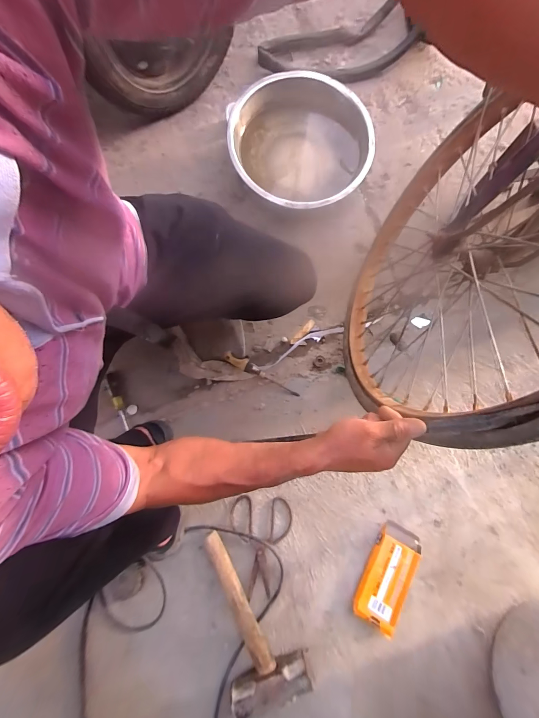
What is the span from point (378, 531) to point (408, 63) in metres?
1.34

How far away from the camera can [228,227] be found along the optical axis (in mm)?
511

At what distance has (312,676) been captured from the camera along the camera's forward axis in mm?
517

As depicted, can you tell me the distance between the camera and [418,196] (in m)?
0.61

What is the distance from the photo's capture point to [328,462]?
1.160ft

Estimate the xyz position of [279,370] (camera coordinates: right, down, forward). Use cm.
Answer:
(2.7, 3.0, 78.1)

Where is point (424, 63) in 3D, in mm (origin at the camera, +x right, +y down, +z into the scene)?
(486, -929, 939)

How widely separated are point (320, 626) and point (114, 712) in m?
0.44

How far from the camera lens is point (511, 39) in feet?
0.57

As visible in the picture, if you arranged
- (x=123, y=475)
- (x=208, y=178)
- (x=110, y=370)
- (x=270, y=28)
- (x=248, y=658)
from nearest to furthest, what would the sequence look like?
1. (x=123, y=475)
2. (x=248, y=658)
3. (x=110, y=370)
4. (x=208, y=178)
5. (x=270, y=28)

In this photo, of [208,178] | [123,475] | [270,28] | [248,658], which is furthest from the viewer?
[270,28]

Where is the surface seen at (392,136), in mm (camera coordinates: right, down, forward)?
(378, -684, 916)

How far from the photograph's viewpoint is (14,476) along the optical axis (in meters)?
0.23

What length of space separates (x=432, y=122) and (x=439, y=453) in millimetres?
980

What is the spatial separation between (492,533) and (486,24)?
78.3 centimetres

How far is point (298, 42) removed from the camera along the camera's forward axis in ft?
3.11

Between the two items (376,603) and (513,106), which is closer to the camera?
(513,106)

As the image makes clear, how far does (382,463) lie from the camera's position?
0.36 m

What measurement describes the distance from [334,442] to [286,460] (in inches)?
2.43

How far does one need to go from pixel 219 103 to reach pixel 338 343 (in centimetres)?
82.6

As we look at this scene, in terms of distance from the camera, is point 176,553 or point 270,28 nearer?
point 176,553

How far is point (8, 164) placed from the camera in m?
0.15

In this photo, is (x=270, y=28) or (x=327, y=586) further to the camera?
(x=270, y=28)
